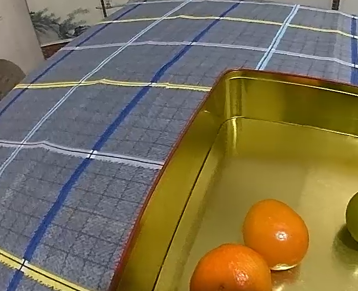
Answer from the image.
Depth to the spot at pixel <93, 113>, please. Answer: 31.6 centimetres
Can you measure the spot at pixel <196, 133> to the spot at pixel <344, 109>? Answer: 11.6 centimetres
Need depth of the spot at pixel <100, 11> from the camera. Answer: 131.6 centimetres
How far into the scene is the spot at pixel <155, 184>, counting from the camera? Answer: 15.6 centimetres
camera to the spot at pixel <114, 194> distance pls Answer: 22.7 centimetres
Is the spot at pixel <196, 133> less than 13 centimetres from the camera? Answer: no
